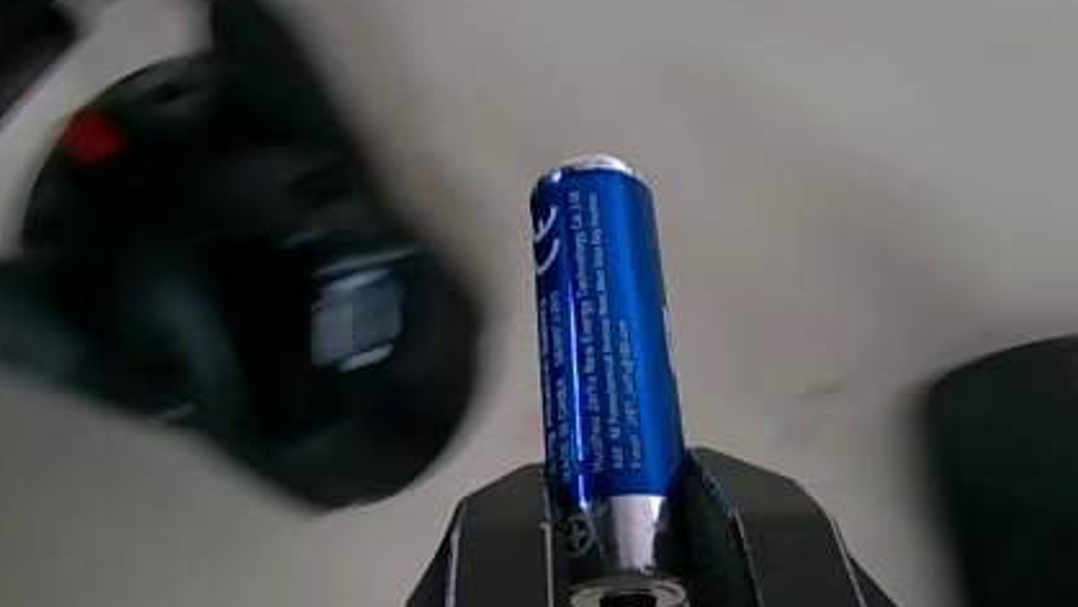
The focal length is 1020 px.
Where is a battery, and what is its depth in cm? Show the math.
Position in the image: (595, 371)
Endpoints: (540, 392), (674, 385)
Size in pixels = √((674 − 540)² + (392 − 385)²) = 134 px
Real size ≈ 1.4 cm
Distance from the camera = focal length × real size / size in pixels = 1020 × 1.4 / 134 = 10.7 cm
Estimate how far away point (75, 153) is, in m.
0.19
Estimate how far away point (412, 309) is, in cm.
18.7
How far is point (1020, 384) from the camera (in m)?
0.17
